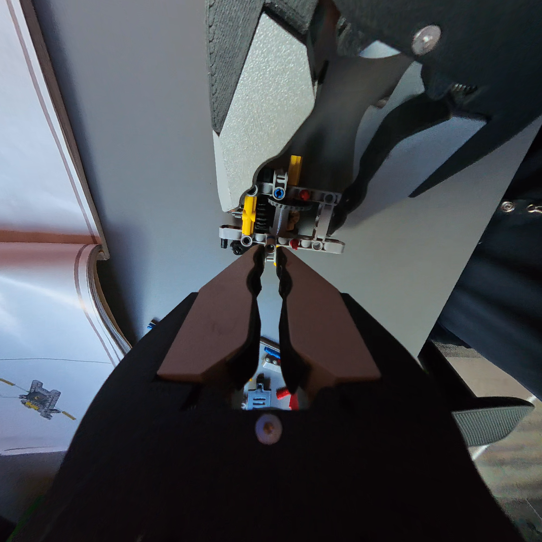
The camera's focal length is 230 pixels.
Q1. Can you measure the surface at (377, 258) to the surface at (261, 73)? Measure in inches.
A1. 6.1

Q2. How far away does the surface at (377, 258) sit from the point where this was shot? Measure in inches.
A2. 7.2

Q3. Tell me how far into the scene the surface at (447, 387) sits, measured from the camera. Measure in inches.
A3. 14.7

Q4. Which is at less depth: the surface at (24, 367) or the surface at (472, 108)?
A4. surface at (472, 108)

